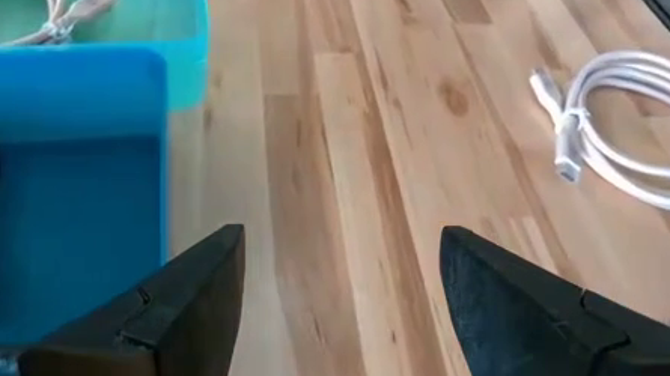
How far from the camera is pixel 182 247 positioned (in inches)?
11.43

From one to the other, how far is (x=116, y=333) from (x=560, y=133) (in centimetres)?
36.9

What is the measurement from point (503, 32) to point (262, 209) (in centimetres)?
29.9

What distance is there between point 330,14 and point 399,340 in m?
0.30

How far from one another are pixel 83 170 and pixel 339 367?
0.671 feet

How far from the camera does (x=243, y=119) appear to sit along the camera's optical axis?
356mm

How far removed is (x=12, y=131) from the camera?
1.016ft

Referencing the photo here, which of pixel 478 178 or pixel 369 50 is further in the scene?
pixel 369 50

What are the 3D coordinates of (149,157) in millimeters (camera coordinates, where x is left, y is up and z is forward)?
(126, 21, 325)

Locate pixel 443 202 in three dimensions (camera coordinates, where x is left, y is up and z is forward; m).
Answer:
(-0.073, -0.009, 0.337)

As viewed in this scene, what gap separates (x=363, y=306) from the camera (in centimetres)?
28.6

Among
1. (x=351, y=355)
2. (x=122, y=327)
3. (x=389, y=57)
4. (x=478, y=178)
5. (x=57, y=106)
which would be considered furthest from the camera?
(x=389, y=57)

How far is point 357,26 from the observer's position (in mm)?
438

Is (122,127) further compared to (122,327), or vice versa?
(122,127)

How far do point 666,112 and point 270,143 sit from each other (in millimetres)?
337

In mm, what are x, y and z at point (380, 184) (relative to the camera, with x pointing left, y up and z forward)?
(-30, 3, 339)

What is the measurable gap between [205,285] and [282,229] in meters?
0.23

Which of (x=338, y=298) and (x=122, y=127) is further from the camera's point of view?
(x=122, y=127)

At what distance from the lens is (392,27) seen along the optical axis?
44.5 cm

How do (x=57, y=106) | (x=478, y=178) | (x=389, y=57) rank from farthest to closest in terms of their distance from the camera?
(x=389, y=57)
(x=478, y=178)
(x=57, y=106)

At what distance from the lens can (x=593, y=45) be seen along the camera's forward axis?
466mm

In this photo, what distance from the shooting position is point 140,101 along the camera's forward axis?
0.31 meters

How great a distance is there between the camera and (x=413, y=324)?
28.4 cm
